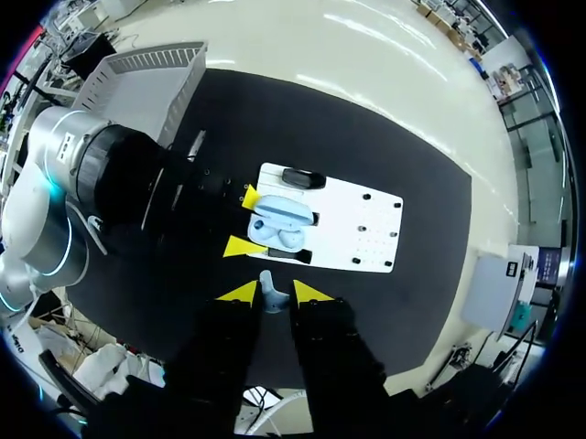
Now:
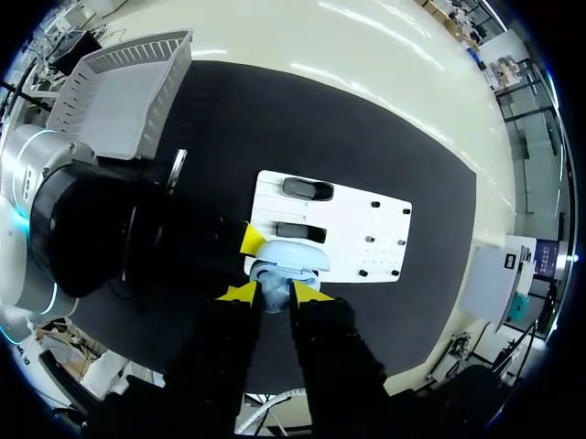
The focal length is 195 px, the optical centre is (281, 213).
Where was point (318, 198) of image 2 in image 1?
[312, 186]
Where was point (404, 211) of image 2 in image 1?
[395, 205]
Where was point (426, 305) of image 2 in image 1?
[422, 302]
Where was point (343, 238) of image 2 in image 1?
[336, 225]
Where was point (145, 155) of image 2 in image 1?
[163, 145]
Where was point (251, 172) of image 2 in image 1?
[255, 164]
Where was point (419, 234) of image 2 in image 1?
[412, 229]
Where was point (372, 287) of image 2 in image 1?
[365, 277]
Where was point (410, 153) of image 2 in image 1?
[402, 153]
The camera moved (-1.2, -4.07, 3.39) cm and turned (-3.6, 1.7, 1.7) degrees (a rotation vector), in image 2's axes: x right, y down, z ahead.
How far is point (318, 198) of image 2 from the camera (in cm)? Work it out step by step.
Same point in image 1: (312, 186)
Lens distortion: small
Corrected for the turn = (312, 186) rotated by (3.6, -1.7, -1.7) degrees = (305, 173)
Shift in y = 173 − 198 = -25 px
Pixels from centre = 173 − 213 = -40 px
Depth = (focal length × move down − pixels from centre × move ahead) / shift = (195 × (-4.07) − (-40) × 3.39) / (-25) = (-793.65 − (-135.6)) / (-25) = -658.05 / (-25) = 26.3 cm
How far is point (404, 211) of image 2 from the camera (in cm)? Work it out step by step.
Same point in image 1: (395, 205)
Lens distortion: too large to triangulate
Depth ≈ 31.4 cm
